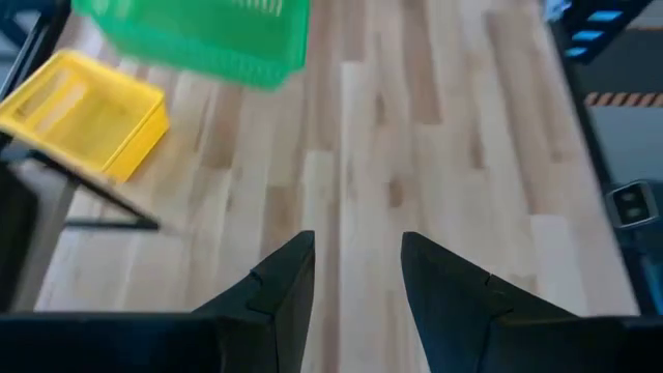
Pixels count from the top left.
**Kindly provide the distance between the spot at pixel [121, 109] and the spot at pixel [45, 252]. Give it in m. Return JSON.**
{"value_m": 0.281}

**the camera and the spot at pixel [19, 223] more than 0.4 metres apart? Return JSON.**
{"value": false}

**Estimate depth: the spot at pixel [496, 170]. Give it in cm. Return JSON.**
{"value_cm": 42.0}

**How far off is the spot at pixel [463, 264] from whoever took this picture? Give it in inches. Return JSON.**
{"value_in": 3.2}

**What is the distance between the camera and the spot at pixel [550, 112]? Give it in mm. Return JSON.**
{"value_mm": 460}

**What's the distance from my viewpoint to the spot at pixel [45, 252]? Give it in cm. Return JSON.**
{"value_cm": 22.3}

